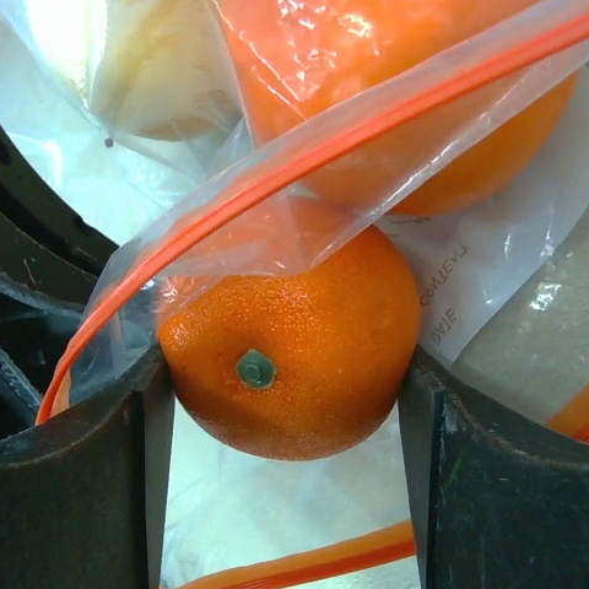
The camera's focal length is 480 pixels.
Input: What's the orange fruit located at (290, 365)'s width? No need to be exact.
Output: It's about 3 inches across.
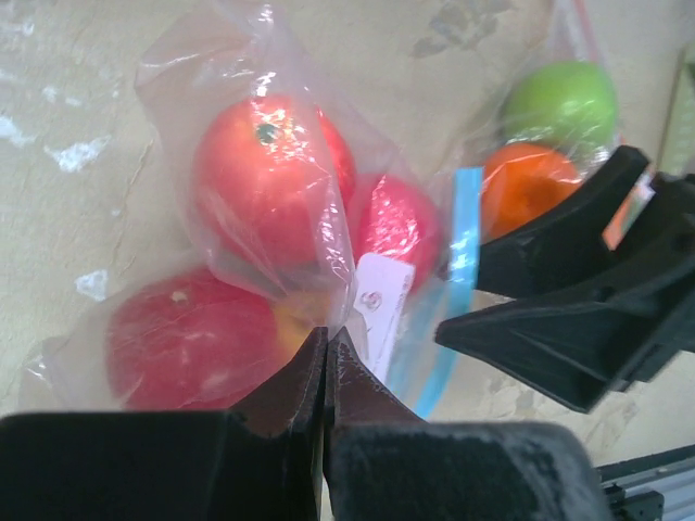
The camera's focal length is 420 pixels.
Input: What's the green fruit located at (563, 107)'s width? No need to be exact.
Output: It's about 3 inches across.
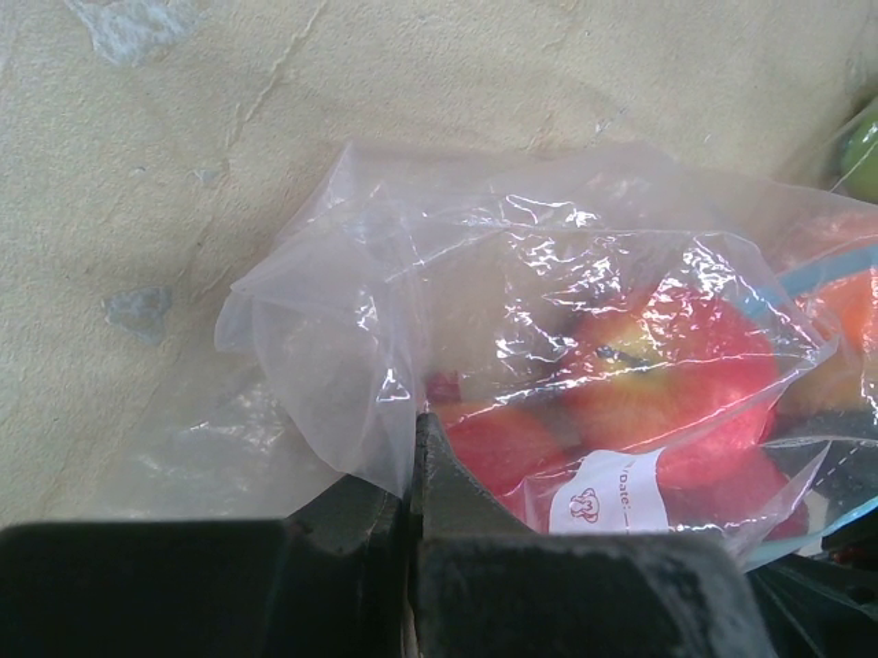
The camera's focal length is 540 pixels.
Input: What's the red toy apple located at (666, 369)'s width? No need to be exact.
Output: It's about 4 inches across.
